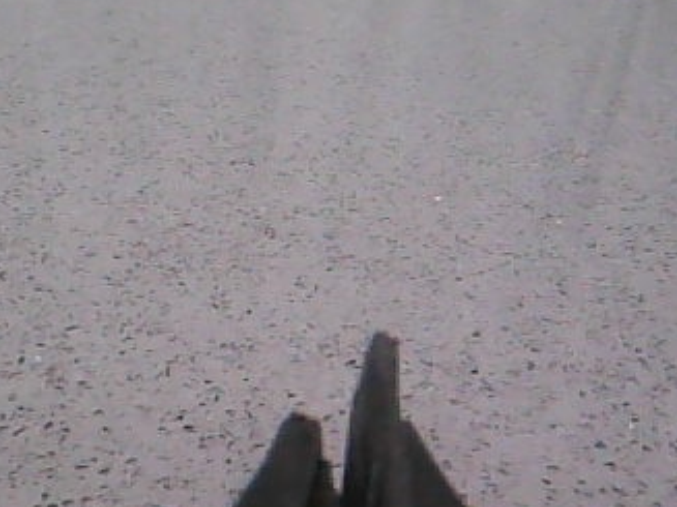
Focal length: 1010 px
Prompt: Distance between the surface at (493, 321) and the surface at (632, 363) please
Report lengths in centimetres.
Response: 4cm

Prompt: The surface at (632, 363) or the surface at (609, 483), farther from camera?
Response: The surface at (632, 363)

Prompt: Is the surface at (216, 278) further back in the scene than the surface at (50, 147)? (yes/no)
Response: No

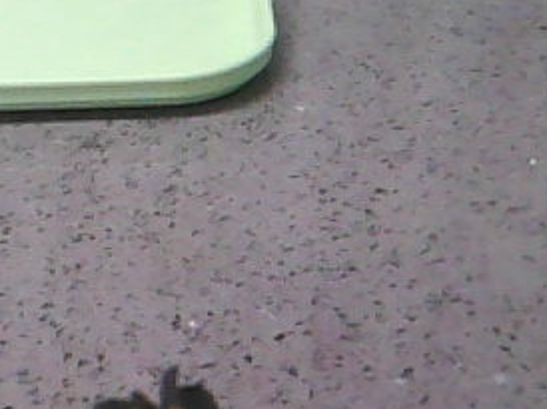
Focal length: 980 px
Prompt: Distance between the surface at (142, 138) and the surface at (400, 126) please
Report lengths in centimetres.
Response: 8cm

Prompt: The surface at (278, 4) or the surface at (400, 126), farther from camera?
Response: The surface at (278, 4)

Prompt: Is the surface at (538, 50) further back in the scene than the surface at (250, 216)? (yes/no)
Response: Yes

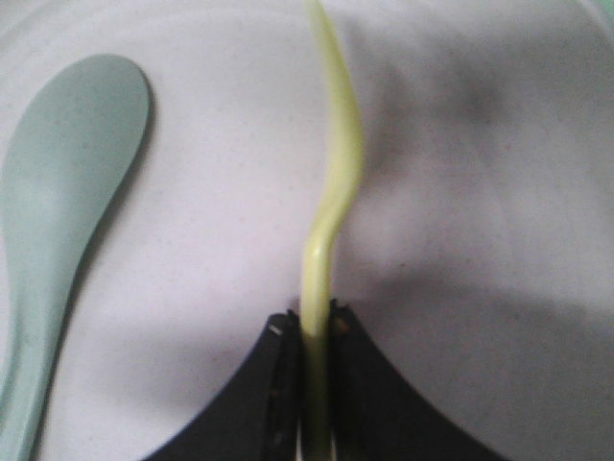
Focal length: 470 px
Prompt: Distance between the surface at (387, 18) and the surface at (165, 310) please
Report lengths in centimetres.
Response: 10cm

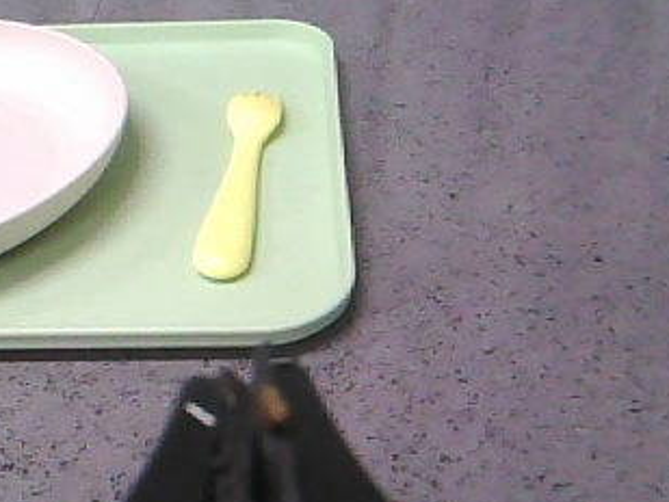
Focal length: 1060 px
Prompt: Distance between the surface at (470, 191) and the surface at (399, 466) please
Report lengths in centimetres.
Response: 16cm

